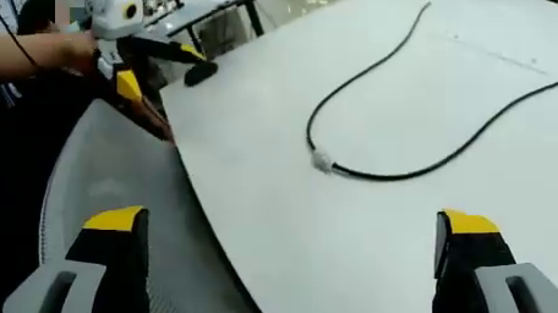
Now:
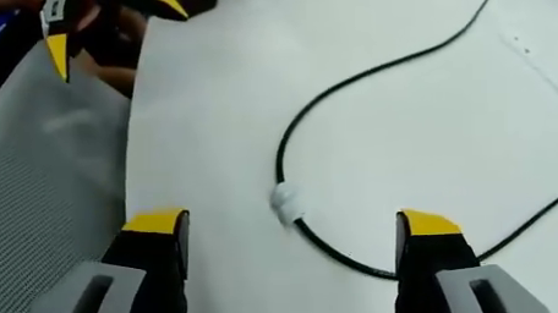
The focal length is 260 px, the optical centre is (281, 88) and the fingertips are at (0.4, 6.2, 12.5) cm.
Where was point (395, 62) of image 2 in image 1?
[363, 73]
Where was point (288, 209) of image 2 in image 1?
[326, 159]
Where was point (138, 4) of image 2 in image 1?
[166, 55]
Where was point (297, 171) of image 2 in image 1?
[322, 143]
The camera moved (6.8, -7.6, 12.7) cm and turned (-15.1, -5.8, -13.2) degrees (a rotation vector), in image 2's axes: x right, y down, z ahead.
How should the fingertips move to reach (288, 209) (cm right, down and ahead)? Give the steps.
In image 1: (326, 159)
Lens distortion: small
With the camera's turn undone = (326, 159) rotated by (15.1, 5.8, 13.2) degrees = (342, 101)
Disparity in y = 101 − 209 = -108 px
Pixels from centre = 101 − 88 = 13 px
Depth = (focal length × move down − pixels from centre × move ahead) / disparity = (260 × (-7.6) − 13 × 12.7) / (-108) = (-1976 − 165.1) / (-108) = -2141.1 / (-108) = 19.8 cm
Right of the camera ≈ 0.5 cm
Down from the camera ≈ 9.9 cm
Offset = (right, down, depth) − fingertips = (0.5, 9.9, 19.8) − (0.4, 6.2, 12.5) = (0.1, 3.7, 7.3) cm
If I closed now, would that point be between the fingertips? no
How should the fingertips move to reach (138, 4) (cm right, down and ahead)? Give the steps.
In image 1: (166, 55)
Lens distortion: too large to triangulate
Estimated depth ≈ 25.7 cm
Right of the camera ≈ -16.6 cm
Down from the camera ≈ -9.9 cm
Offset = (right, down, depth) − fingertips = (-16.6, -9.9, 25.7) − (0.4, 6.2, 12.5) = (-17.0, -16.1, 13.2) cm
If I closed now, would that point be between the fingertips? no
